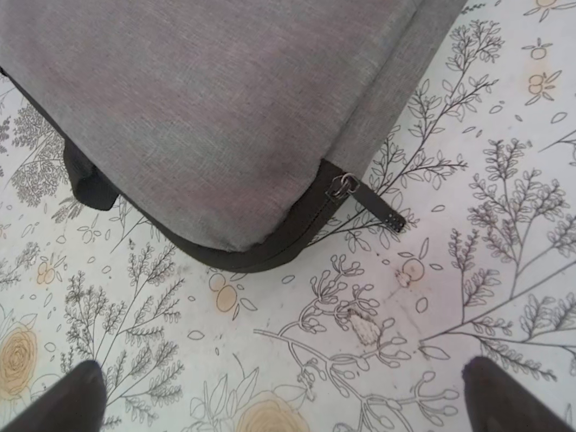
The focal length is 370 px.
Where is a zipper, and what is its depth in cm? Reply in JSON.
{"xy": [344, 187], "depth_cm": 16.3}
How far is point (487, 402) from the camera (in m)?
0.087
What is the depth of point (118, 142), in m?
0.194
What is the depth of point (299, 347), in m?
0.174
